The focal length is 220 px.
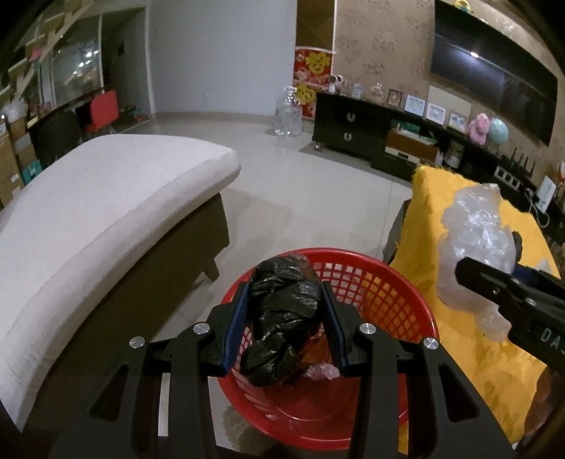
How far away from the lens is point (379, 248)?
2.630ft

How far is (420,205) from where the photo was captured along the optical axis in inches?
15.40

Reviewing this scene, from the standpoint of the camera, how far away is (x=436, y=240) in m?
0.28

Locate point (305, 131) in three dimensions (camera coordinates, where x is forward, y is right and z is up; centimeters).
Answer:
(179.2, 20.3, 92.5)

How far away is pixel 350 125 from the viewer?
122.3cm

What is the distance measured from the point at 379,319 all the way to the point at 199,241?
0.39 m

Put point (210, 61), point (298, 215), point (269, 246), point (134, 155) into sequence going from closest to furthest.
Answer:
point (134, 155)
point (269, 246)
point (298, 215)
point (210, 61)

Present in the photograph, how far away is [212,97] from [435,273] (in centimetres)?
264.9

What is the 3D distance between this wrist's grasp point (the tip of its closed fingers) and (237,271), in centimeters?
59.7

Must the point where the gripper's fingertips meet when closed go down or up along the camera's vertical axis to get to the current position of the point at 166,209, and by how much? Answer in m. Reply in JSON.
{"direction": "up", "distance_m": 0.075}

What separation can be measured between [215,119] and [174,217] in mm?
2243

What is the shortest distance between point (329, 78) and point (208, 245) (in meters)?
1.34

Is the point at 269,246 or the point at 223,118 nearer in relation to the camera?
the point at 269,246

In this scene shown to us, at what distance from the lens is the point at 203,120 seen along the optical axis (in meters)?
2.15

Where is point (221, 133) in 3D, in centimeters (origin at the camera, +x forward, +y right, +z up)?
(173.6, -53.6, 89.4)

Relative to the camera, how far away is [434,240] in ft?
0.91

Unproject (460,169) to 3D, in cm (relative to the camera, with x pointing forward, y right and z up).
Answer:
(107.8, 122.1, 45.1)

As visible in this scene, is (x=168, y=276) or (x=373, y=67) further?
(x=373, y=67)

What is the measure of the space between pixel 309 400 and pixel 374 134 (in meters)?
1.40

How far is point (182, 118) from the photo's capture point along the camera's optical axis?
92.60 inches

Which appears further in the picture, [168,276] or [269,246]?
[269,246]

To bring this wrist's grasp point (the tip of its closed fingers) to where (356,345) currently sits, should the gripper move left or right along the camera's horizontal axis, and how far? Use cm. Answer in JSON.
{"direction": "right", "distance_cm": 2.8}

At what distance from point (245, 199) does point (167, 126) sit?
6.472 ft

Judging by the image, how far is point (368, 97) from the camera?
3.717ft

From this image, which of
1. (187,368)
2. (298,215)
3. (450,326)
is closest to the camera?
(187,368)

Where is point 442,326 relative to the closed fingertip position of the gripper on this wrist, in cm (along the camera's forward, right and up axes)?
(4.4, 17.5, -6.5)

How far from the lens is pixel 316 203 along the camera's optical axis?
996 mm
